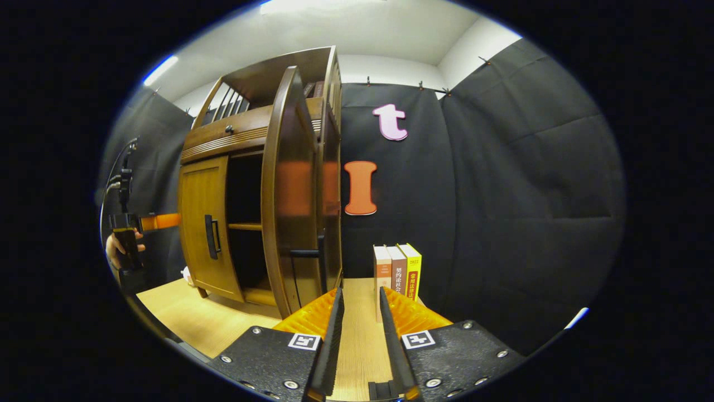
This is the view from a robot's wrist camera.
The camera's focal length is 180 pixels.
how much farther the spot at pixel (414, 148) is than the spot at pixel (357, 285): 164mm
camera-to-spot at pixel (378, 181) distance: 997mm
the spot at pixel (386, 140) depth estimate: 1004mm
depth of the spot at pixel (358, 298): 690mm
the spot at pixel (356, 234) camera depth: 991mm
